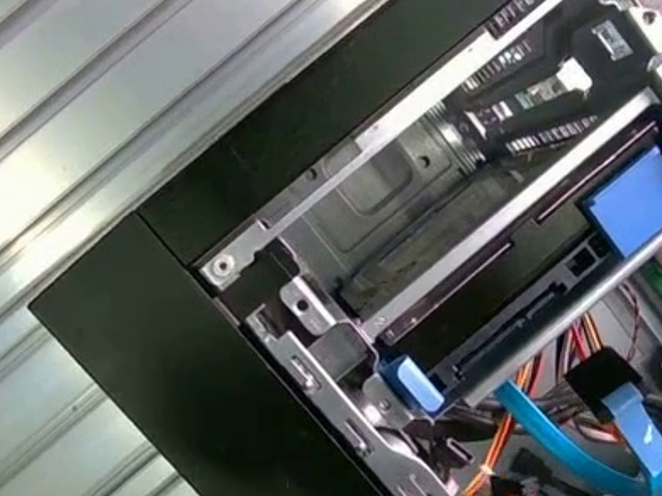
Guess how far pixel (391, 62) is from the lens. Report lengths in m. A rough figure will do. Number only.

0.16

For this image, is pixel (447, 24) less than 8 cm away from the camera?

Nope.

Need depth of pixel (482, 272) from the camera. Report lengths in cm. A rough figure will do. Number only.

19

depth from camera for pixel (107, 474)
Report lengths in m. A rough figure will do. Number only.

0.34

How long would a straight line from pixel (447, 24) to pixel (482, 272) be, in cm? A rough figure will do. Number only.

7

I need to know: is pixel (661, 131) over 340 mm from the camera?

Nope.

